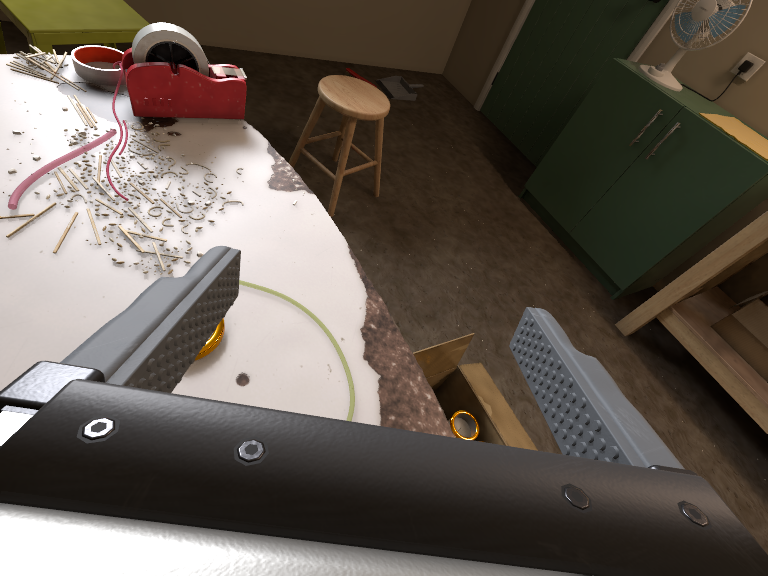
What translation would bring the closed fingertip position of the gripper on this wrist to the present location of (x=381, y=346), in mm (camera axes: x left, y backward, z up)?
(3, -346, -70)

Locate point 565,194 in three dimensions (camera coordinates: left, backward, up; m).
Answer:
(-0.964, -2.062, 0.497)

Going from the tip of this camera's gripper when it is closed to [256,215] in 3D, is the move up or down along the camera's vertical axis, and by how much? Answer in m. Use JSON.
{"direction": "up", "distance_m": 0.112}

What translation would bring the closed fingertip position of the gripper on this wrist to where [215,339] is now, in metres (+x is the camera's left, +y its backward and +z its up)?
(0.184, -0.272, -0.051)

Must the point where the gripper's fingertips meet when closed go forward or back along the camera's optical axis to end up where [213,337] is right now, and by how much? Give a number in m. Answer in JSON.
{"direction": "forward", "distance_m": 0.273}

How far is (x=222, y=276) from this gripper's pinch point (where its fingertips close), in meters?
0.059

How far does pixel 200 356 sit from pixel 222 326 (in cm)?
4.0

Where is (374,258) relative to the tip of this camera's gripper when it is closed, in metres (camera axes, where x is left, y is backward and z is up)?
(0.040, -1.483, 0.129)

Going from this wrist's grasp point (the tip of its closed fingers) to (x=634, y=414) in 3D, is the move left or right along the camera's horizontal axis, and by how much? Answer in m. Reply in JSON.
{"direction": "right", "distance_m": 0.068}

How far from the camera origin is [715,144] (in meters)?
1.501

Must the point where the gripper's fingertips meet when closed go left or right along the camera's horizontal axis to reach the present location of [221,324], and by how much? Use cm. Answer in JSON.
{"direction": "left", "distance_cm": 18.3}

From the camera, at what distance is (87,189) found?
51.0 cm

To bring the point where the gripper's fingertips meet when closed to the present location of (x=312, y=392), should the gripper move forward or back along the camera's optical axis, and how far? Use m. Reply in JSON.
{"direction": "forward", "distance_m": 0.278}

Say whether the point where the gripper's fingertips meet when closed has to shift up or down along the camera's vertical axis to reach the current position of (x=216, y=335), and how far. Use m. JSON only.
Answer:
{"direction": "down", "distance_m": 0.047}

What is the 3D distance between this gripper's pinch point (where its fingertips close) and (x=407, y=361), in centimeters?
35.6

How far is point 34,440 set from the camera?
0.050 meters

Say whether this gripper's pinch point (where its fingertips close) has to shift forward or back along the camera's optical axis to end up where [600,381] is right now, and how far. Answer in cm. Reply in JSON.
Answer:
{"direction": "back", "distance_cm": 3.7}

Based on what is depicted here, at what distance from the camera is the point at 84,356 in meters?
0.081
